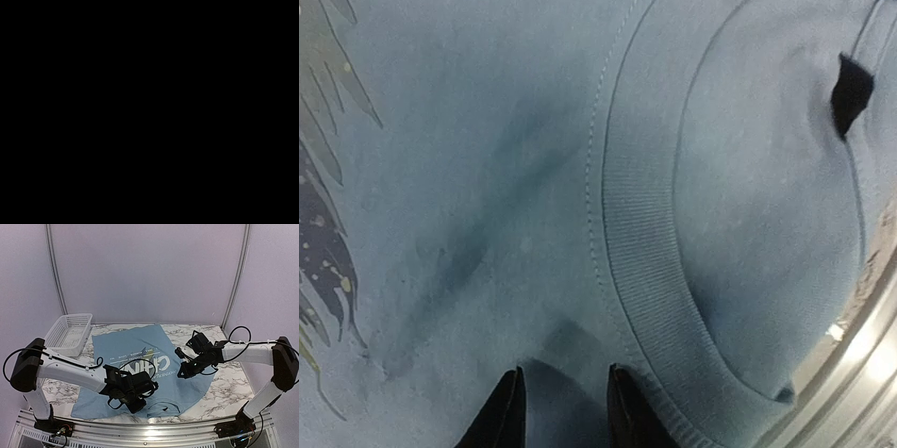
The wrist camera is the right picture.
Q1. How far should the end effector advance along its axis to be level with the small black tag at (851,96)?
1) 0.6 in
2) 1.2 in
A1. 2

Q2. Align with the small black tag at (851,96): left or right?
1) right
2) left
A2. 1

